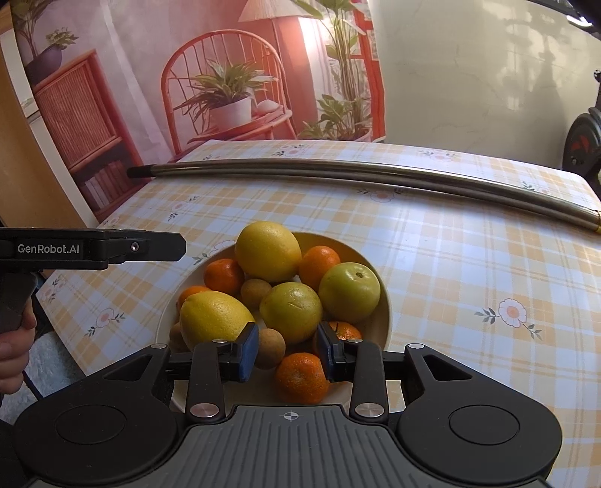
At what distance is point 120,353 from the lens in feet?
0.805

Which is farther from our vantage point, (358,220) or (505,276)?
(358,220)

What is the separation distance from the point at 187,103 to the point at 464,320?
32.95 inches

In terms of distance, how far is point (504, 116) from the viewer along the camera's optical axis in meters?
0.893

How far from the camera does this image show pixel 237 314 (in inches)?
7.68

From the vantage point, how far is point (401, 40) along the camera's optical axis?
2.946ft

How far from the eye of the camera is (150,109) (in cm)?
63.4

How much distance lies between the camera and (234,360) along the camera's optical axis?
0.090m

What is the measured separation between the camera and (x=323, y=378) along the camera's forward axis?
6.54 inches

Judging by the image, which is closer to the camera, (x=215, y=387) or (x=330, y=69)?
(x=215, y=387)

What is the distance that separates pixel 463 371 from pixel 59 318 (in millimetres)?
463

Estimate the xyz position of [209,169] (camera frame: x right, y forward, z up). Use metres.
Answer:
(-0.147, 0.487, 0.172)

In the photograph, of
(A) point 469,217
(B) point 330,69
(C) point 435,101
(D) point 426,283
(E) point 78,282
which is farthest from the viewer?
(C) point 435,101

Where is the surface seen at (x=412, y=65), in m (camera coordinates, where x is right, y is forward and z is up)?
(0.575, 0.966, 0.912)

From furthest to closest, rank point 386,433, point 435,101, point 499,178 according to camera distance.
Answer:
point 435,101, point 499,178, point 386,433

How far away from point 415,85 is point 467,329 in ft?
4.280

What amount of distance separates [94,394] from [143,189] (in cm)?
59.9

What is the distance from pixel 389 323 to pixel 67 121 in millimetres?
843

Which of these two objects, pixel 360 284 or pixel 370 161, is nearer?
pixel 360 284

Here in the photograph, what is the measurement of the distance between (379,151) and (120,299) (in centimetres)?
45.6

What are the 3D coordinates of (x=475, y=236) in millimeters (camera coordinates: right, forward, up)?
(203, 255, 28)

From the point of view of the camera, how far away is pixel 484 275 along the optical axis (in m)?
0.219

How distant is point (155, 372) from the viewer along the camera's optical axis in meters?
0.069
